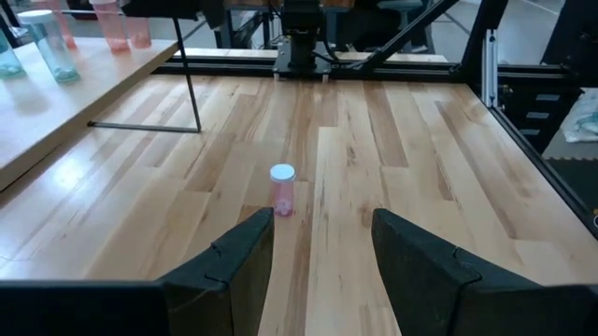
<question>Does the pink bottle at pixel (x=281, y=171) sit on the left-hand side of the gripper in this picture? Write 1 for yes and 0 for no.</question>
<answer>1</answer>
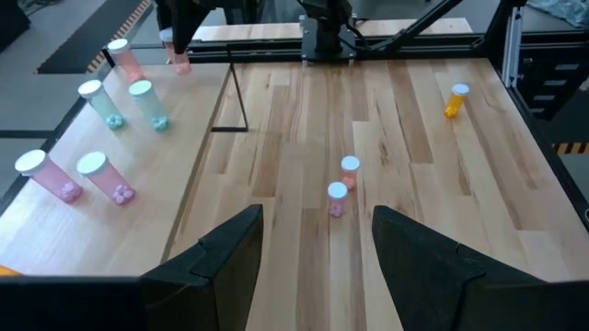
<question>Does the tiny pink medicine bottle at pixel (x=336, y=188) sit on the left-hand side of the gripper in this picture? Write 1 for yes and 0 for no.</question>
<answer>0</answer>
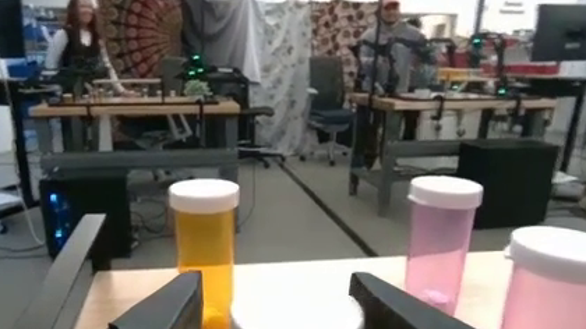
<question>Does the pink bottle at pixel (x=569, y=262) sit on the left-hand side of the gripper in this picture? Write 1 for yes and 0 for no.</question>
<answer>0</answer>
